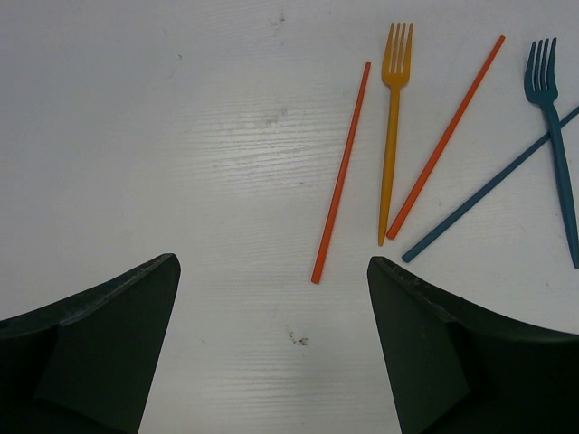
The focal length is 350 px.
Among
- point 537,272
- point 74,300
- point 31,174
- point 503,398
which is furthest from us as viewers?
point 31,174

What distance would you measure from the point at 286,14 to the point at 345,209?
0.177 meters

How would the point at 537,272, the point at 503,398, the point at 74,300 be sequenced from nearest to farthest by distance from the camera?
the point at 503,398 → the point at 74,300 → the point at 537,272

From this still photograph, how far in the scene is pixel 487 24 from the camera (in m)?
0.285

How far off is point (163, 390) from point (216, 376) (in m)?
0.049

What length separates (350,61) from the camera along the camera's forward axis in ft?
0.970

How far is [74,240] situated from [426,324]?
12.53 inches

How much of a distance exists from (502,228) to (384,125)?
124 millimetres

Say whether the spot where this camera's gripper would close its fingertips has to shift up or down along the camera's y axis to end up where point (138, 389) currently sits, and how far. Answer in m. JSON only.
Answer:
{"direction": "down", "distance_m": 0.036}

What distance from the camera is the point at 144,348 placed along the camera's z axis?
0.116 metres

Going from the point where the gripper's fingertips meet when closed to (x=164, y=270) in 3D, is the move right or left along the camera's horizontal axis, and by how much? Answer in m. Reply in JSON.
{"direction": "left", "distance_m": 0.041}

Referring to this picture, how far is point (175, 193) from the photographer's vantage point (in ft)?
1.004

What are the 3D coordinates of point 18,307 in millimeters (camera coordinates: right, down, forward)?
(-243, 77, 317)

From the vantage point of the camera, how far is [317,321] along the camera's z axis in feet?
0.945

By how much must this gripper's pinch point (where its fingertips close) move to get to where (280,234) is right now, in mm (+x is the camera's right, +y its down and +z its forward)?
(0, -7, 145)

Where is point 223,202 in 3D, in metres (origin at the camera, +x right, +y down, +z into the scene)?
(-0.053, -0.017, 0.301)

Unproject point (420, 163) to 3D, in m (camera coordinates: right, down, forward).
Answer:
(0.109, -0.048, 0.286)

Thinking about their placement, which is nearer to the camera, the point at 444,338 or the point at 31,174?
the point at 444,338

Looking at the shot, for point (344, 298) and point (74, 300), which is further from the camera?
point (344, 298)

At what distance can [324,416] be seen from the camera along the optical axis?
0.932 feet

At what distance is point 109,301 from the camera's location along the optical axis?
94 mm

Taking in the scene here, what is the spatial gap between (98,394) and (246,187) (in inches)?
8.83

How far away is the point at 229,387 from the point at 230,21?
31.5 cm

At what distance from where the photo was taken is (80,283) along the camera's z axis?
1.023 feet

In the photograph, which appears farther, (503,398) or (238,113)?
(238,113)

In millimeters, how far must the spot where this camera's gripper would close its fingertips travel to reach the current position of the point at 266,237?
147

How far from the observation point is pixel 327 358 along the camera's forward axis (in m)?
0.286
